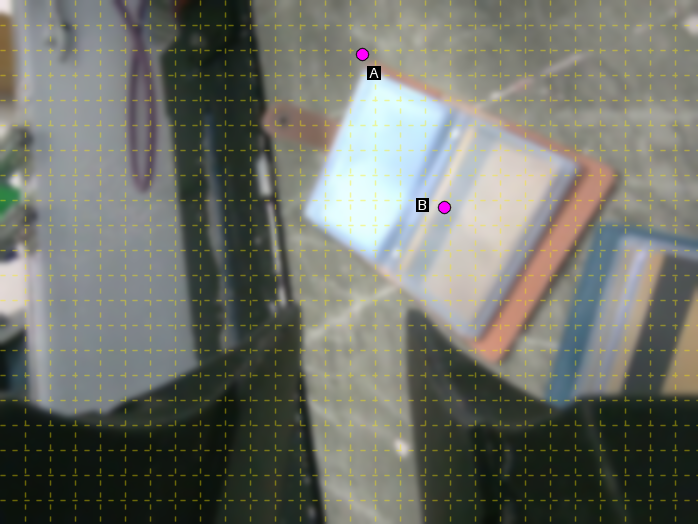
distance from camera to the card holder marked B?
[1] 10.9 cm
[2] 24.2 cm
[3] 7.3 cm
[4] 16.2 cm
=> 2
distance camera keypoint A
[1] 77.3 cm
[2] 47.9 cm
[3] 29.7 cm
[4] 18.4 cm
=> 3
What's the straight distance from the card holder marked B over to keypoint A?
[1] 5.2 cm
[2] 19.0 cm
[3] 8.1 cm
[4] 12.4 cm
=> 4
